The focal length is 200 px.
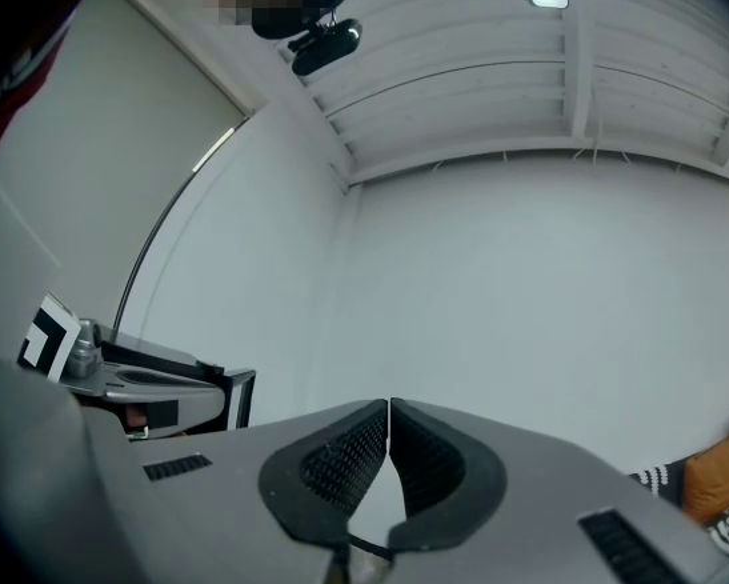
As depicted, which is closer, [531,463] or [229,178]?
[531,463]

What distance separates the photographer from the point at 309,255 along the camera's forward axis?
4.951 ft

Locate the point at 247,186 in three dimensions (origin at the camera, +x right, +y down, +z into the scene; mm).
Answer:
(-714, -635, 1067)

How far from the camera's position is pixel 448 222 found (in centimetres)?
130.9

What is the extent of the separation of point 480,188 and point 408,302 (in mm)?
1045

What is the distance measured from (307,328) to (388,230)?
96.8 centimetres

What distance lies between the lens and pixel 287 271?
132.9cm

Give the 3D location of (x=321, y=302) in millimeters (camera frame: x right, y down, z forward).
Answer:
(-324, 75, 1520)

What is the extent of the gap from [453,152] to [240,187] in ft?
5.212

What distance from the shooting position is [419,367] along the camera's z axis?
1.035m

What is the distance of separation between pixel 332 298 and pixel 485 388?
1.151m

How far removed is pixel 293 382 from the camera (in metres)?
1.308

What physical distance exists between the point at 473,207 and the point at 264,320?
158.7cm

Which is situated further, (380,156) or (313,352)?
(380,156)

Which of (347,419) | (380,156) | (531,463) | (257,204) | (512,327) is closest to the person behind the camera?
(531,463)

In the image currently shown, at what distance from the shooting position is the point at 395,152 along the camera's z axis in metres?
1.684

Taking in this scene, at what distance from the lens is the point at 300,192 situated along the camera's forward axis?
142.4 cm

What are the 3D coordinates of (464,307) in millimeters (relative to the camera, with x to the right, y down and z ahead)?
(558, 85, 1042)

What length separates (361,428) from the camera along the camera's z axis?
7.4cm

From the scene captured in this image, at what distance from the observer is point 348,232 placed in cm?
169.2

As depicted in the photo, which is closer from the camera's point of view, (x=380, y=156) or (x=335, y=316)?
(x=335, y=316)

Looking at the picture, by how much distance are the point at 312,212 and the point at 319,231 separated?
0.156 m

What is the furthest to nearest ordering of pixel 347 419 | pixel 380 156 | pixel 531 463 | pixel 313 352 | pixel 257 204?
pixel 380 156 > pixel 313 352 > pixel 257 204 > pixel 347 419 > pixel 531 463
